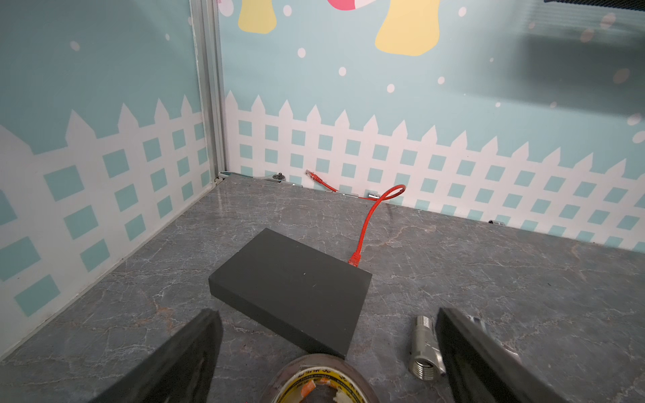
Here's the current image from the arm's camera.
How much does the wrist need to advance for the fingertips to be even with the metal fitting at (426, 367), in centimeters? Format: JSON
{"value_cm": 5.2}

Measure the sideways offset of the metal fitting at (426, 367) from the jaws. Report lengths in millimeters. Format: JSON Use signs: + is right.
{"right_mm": 91}

